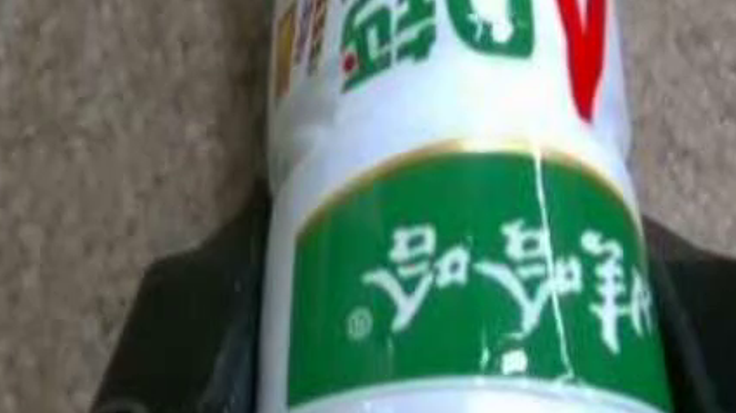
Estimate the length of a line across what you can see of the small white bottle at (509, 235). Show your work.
True size ≈ 4.4 cm
Edges: (269, 235), (643, 235)
Size in pixels = 643 - 269 = 374 px
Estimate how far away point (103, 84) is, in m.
0.138
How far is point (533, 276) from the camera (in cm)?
8.6
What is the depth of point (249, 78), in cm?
14.9
